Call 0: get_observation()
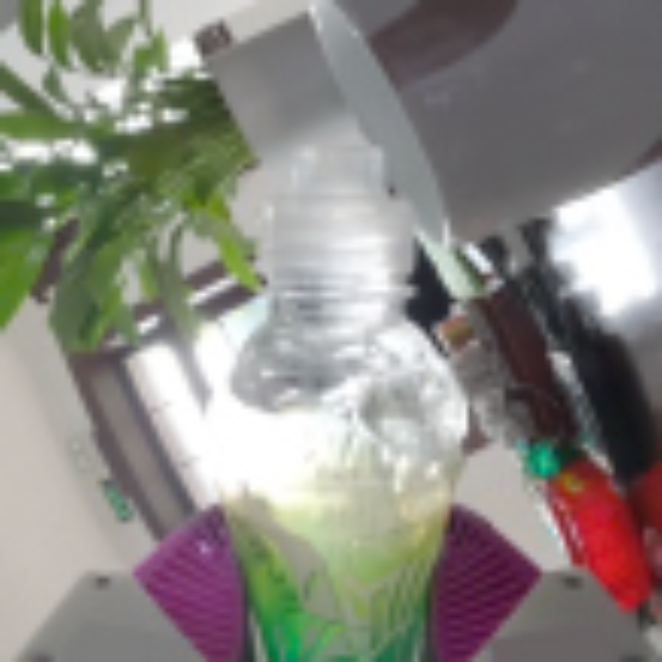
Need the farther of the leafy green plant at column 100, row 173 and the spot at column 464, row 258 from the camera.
Of the leafy green plant at column 100, row 173 and the spot at column 464, row 258, the one sitting further away is the leafy green plant at column 100, row 173.
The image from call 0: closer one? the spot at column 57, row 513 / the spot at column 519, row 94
Of the two, the spot at column 57, row 513 and the spot at column 519, row 94, the one nearest the camera is the spot at column 519, row 94.
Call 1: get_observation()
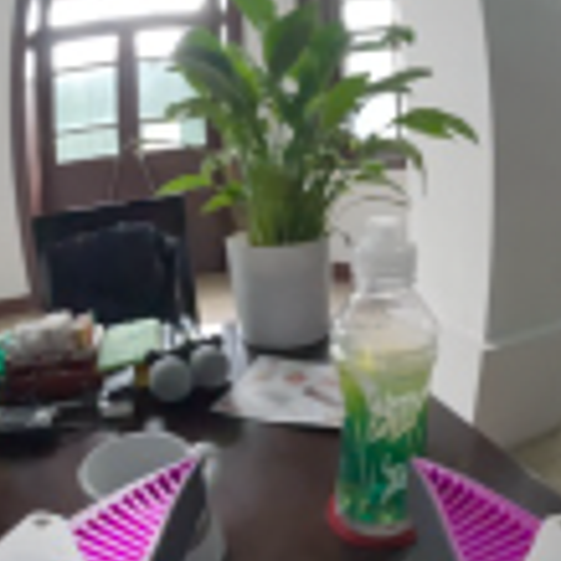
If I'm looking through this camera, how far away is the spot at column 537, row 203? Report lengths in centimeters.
The estimated depth of the spot at column 537, row 203 from the camera is 113 cm.
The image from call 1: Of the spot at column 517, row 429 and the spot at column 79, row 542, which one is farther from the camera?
Comparing how far the spot at column 79, row 542 and the spot at column 517, row 429 are from the camera, the farther is the spot at column 517, row 429.
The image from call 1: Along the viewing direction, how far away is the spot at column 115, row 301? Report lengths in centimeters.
The spot at column 115, row 301 is at a depth of 103 cm.
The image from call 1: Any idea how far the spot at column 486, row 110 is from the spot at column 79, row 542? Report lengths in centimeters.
The distance separating the spot at column 486, row 110 and the spot at column 79, row 542 is roughly 124 cm.
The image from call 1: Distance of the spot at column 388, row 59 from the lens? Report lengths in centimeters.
The spot at column 388, row 59 appears at a camera distance of 334 cm.
